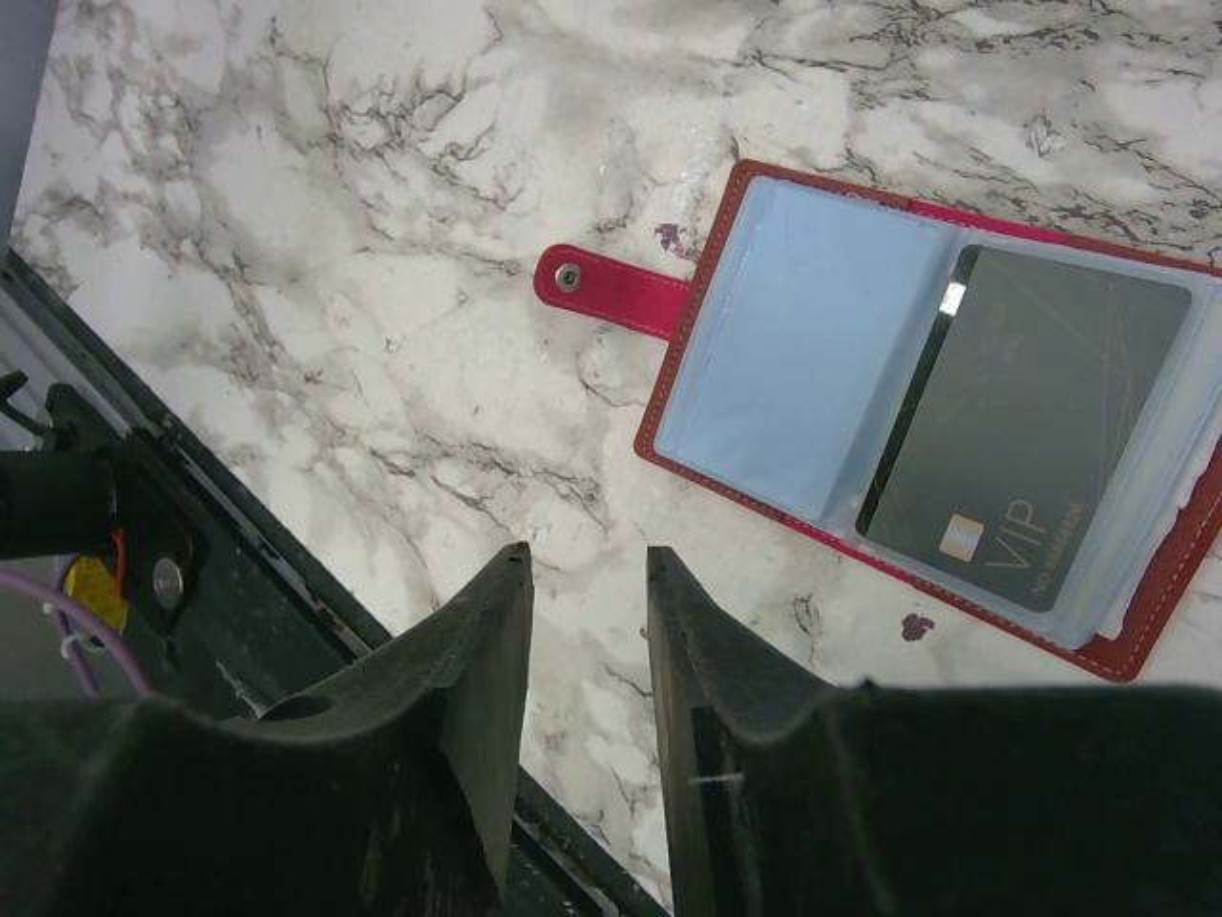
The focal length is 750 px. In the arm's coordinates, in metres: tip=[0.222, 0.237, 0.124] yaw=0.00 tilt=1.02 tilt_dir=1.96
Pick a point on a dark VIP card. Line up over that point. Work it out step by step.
Dark VIP card: at (1032, 430)
Where the gripper would land: (779, 532)
Gap right in the picture ~ 0.074 m
Gap up in the picture ~ 0.028 m
Picture right, in the arm's axes = (cos(yaw), sin(yaw)) = (cos(0.00), sin(0.00)) = (1.000, 0.000)
Picture up, in the arm's axes = (-sin(yaw), cos(yaw)) = (0.000, 1.000)
Move = gap right * picture right + gap up * picture up = 0.074 * (1.000, 0.000) + 0.028 * (0.000, 1.000) = (0.074, 0.028) m
Goal = tip + move = (0.222, 0.237) + (0.074, 0.028) = (0.296, 0.265) m
Length of the move = sqrt(0.074**2 + 0.028**2) = 0.079 m
Already lined up (within 0.02 m)? 0.079 >= 0.02, so no
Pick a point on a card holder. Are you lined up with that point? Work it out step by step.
Card holder: at (783, 365)
Where the gripper would land: (779, 532)
Gap right in the picture ~ 0.007 m
Gap up in the picture ~ 0.051 m
Picture right, in the arm's axes = (cos(yaw), sin(yaw)) = (cos(0.00), sin(0.00)) = (1.000, 0.000)
Picture up, in the arm's axes = (-sin(yaw), cos(yaw)) = (0.000, 1.000)
Move = gap right * picture right + gap up * picture up = 0.007 * (1.000, 0.000) + 0.051 * (0.000, 1.000) = (0.007, 0.051) m
Goal = tip + move = (0.222, 0.237) + (0.007, 0.051) = (0.229, 0.288) m
Length of the move = sqrt(0.007**2 + 0.051**2) = 0.051 m
Lined up (within 0.02 m)? 0.051 >= 0.02, so no
